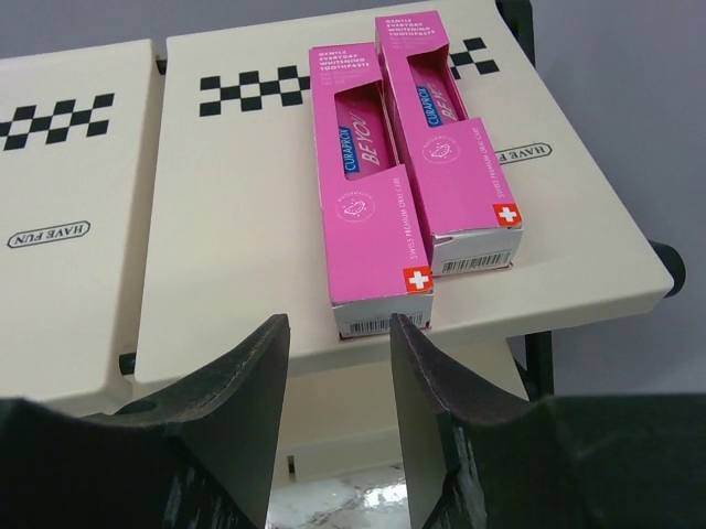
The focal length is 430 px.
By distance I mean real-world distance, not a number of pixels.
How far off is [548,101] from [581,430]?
0.254 m

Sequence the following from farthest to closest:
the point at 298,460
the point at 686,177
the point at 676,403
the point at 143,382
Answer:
the point at 298,460 > the point at 686,177 > the point at 143,382 > the point at 676,403

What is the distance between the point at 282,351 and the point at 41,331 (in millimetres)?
123

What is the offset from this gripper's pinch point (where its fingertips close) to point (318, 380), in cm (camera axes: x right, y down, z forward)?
(-2.7, 7.9, 22.7)

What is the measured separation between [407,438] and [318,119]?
147 mm

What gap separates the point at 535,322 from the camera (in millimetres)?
182

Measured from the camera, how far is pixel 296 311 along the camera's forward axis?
18.4 cm

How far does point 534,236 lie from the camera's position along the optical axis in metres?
0.197

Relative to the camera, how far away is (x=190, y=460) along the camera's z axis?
0.203ft

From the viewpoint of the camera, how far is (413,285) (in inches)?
5.87

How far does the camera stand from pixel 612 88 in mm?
317

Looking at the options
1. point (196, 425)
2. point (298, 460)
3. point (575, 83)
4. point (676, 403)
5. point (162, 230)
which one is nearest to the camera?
point (676, 403)

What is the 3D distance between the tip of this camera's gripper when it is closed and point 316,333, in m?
0.032

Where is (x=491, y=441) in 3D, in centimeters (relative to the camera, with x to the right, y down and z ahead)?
(1.4, 1.8, 4.5)

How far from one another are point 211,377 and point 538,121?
221 millimetres

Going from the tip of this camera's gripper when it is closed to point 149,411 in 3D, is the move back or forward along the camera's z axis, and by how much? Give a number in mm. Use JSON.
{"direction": "back", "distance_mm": 79}

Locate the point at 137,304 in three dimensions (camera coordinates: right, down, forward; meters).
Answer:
(-0.100, 0.017, 0.197)

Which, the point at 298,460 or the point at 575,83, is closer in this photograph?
the point at 575,83

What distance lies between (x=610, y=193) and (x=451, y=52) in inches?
5.37

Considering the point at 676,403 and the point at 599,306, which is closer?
the point at 676,403

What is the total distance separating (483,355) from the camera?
381mm

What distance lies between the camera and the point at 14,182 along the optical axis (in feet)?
0.767

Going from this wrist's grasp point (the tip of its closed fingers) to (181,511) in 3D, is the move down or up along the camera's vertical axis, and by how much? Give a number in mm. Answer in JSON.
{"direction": "down", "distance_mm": 17}

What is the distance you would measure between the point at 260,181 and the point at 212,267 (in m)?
0.055

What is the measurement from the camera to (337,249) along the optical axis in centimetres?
16.0

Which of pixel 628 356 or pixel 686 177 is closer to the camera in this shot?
pixel 686 177

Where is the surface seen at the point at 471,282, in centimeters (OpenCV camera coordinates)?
(5.0, 0.7, 18.6)
